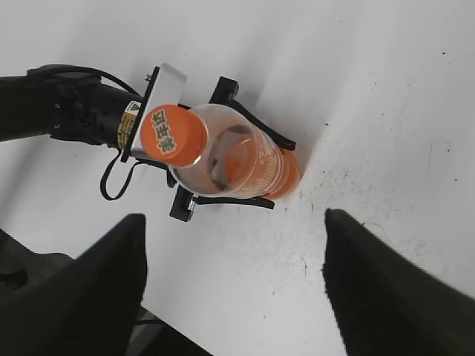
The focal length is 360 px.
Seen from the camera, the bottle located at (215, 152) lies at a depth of 8 inches.
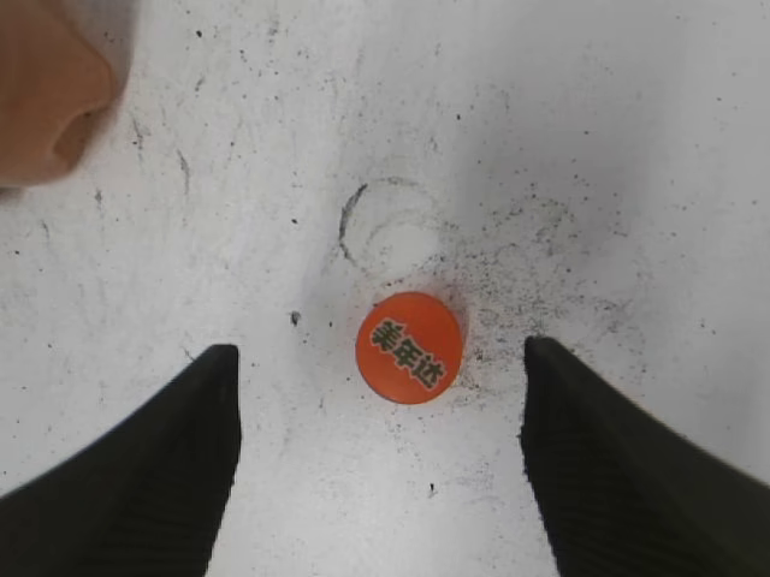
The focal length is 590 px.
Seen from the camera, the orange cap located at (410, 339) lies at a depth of 6 inches.
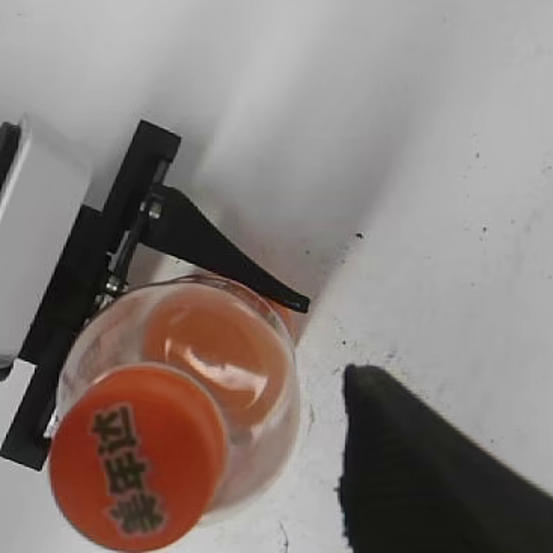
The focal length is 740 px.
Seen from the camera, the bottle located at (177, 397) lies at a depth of 5 inches.
